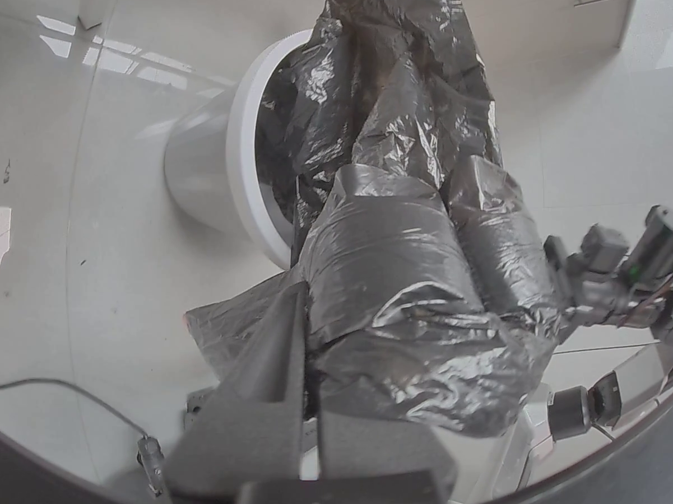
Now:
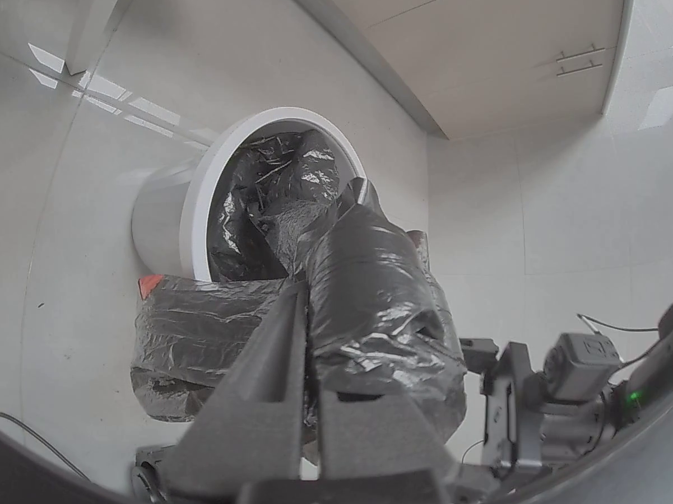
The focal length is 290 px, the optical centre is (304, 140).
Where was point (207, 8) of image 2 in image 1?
out of view
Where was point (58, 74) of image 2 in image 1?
[71, 35]
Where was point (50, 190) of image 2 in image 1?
[80, 147]
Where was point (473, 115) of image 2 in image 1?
[489, 47]
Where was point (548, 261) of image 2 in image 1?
[566, 194]
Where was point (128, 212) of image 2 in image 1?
[160, 160]
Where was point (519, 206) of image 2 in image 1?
[537, 139]
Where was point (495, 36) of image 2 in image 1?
out of view
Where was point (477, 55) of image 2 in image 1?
out of view
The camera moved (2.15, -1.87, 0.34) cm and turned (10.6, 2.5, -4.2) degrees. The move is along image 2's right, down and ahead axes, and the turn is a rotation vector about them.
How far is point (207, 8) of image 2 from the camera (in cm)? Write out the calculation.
Same point in image 1: out of view, so can't triangulate
Depth by eye ≈ 50.7 cm
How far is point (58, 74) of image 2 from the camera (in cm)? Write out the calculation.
Same point in image 1: (71, 35)
Lens distortion: too large to triangulate
Depth by eye ≈ 30.4 cm
